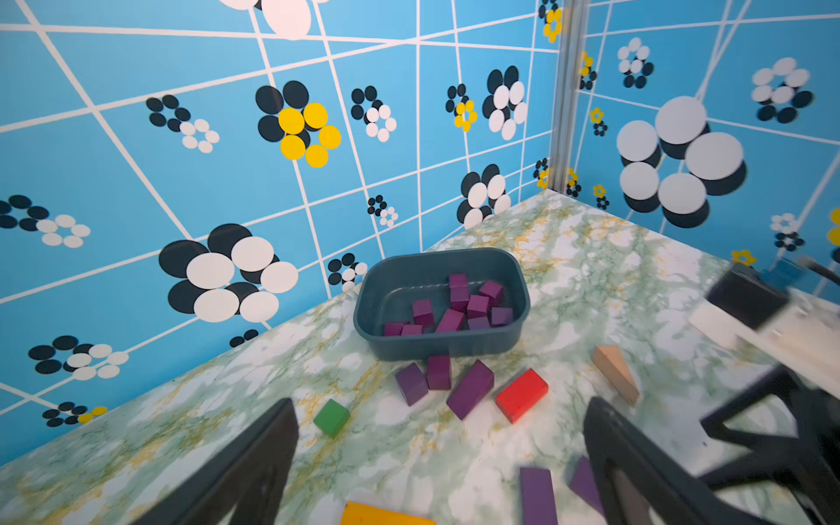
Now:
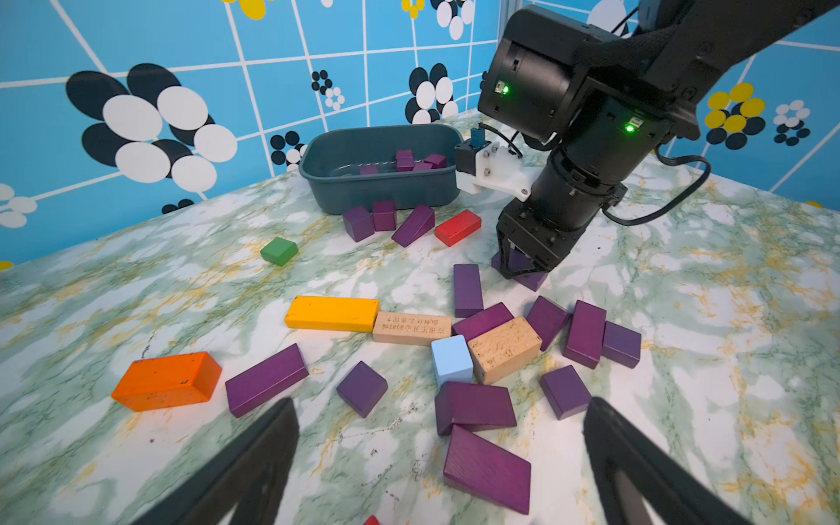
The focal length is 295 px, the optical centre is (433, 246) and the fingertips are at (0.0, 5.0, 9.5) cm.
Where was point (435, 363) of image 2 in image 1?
out of view
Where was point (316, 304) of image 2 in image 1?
[367, 518]
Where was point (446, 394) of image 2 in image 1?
out of view
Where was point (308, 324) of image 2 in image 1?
out of view
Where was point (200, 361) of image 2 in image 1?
out of view
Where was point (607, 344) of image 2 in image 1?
out of view
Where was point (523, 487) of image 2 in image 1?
out of view
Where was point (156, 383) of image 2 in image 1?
out of view
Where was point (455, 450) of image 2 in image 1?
out of view
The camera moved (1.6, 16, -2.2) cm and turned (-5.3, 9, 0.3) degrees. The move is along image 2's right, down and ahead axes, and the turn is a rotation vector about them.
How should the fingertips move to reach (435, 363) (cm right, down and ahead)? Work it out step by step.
In image 1: out of view, so can't triangulate
Estimated depth ≈ 24.4 cm
Right of the camera ≈ 0.1 cm
Down from the camera ≈ 9.1 cm
Offset = (right, down, depth) - fingertips = (0.1, 9.1, 24.4) - (0.0, 5.0, 9.5) = (0.1, 4.1, 14.9) cm
Between the fingers? no
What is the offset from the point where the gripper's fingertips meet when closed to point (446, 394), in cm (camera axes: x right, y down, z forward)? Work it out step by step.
In image 1: out of view, so can't triangulate
Estimated depth ≈ 23.3 cm
Right of the camera ≈ 1.0 cm
Down from the camera ≈ 11.0 cm
Offset = (right, down, depth) - fingertips = (1.0, 11.0, 23.3) - (0.0, 5.0, 9.5) = (1.0, 6.0, 13.8) cm
Between the fingers? no
